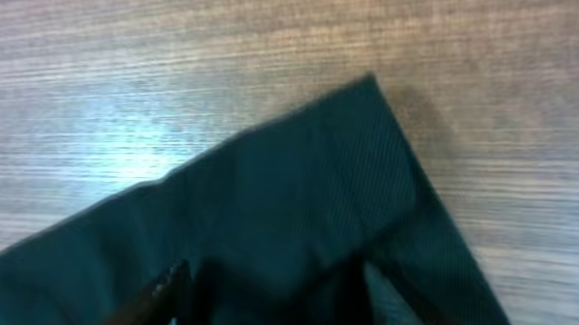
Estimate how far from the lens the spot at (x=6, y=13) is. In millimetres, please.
150 mm.

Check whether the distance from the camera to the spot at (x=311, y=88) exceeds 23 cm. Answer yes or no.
No.

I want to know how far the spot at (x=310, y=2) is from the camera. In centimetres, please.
11.7 cm.

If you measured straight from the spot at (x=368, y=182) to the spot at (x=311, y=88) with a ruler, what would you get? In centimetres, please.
3.7 cm.

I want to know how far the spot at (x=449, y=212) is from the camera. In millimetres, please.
102 mm.

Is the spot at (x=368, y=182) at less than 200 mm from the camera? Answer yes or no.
Yes.

